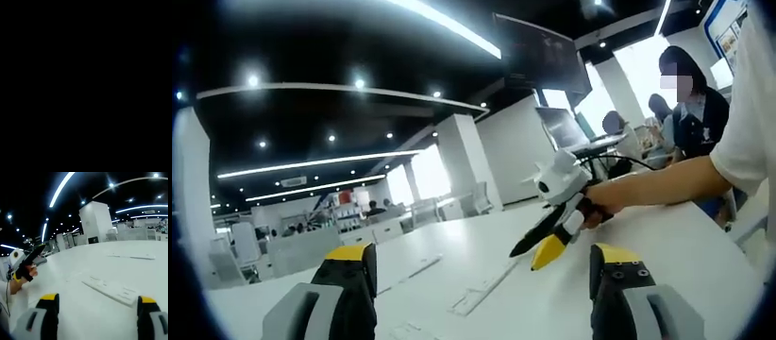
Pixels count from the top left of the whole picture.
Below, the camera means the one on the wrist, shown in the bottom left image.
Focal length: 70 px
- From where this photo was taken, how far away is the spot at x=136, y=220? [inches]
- 164.4 inches
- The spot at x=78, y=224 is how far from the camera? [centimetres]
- 502.3 centimetres
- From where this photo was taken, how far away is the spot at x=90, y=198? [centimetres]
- 252.1 centimetres
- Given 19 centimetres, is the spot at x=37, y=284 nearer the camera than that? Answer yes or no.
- no
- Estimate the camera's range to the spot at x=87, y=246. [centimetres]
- 114.4 centimetres
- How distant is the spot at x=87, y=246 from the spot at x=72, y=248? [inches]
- 24.5 inches
